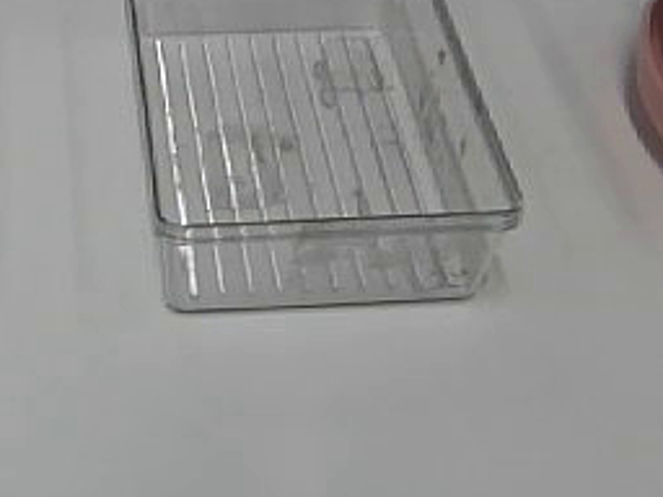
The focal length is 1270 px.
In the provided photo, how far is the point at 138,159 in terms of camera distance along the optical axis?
53.9cm

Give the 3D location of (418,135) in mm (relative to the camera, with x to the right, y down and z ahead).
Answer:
(37, -48, 569)

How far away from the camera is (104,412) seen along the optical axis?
44.2 cm

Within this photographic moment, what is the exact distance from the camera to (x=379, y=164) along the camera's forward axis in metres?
0.554

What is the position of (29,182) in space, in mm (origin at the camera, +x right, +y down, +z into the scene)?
(-124, -28, 521)

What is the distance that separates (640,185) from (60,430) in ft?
0.891

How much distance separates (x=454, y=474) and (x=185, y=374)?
0.101 meters

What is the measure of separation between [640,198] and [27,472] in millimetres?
284

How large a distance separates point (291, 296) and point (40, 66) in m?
0.177

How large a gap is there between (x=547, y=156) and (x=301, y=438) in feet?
0.630

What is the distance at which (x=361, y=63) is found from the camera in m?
0.602

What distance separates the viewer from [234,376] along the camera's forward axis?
18.19 inches

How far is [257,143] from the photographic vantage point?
554 millimetres

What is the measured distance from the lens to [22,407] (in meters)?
0.439

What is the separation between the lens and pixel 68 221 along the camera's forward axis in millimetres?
508

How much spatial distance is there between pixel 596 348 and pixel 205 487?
162mm

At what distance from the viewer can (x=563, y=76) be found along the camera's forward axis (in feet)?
2.008

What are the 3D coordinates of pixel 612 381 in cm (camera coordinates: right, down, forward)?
(10.1, 4.9, 48.3)
